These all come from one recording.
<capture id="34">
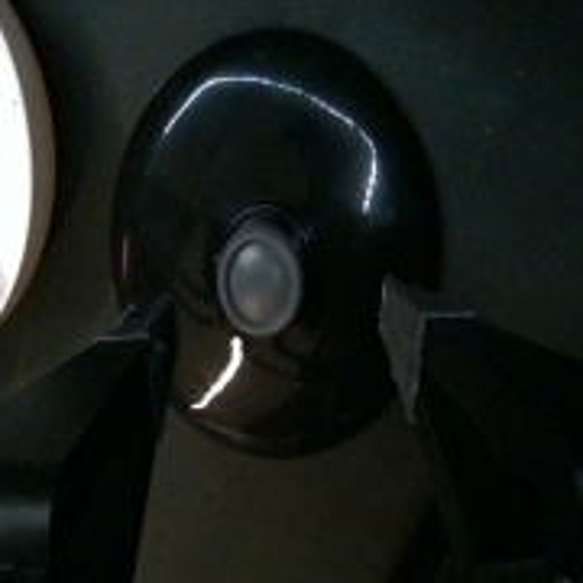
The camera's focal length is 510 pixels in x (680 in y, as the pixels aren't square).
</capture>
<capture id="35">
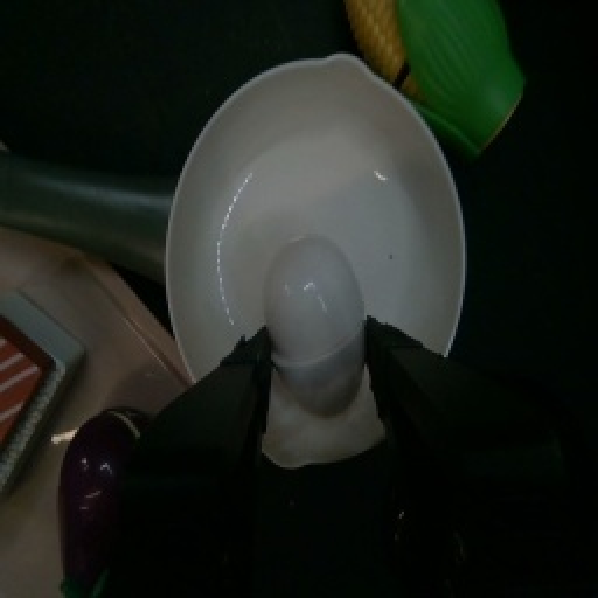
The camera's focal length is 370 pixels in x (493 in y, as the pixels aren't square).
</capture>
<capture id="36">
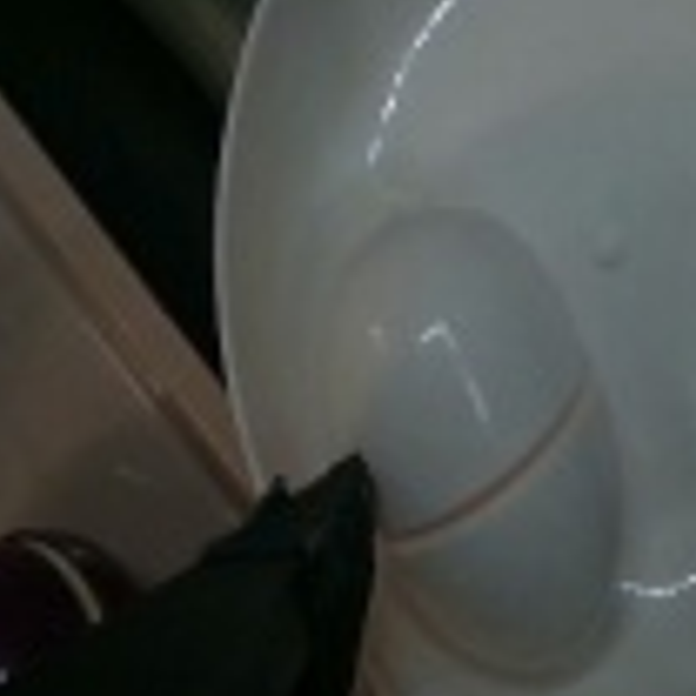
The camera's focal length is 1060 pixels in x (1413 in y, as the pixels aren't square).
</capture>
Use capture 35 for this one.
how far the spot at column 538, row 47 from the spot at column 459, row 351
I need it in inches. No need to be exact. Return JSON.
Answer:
{"result_in": 5}
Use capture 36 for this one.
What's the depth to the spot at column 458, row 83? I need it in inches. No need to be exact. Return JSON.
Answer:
{"result_in": 7}
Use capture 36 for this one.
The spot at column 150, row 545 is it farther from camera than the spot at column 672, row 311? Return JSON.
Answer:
{"result": true}
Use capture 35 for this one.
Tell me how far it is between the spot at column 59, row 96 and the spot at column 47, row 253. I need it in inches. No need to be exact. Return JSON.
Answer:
{"result_in": 3}
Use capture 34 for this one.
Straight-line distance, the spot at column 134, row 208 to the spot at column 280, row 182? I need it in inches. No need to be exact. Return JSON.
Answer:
{"result_in": 2}
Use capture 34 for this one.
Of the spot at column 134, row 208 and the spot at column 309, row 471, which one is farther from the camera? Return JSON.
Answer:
{"result": "spot at column 309, row 471"}
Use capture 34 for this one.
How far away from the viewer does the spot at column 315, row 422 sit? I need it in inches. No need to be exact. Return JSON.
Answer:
{"result_in": 7}
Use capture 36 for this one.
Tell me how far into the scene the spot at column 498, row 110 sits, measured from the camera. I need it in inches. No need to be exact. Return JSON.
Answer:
{"result_in": 7}
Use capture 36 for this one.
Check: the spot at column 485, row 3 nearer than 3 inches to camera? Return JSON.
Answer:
{"result": false}
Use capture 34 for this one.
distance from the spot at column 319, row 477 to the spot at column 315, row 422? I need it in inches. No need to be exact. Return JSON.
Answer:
{"result_in": 1}
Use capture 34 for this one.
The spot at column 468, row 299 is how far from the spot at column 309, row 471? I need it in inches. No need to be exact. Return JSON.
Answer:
{"result_in": 3}
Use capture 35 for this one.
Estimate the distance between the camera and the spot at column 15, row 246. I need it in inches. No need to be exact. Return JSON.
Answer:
{"result_in": 8}
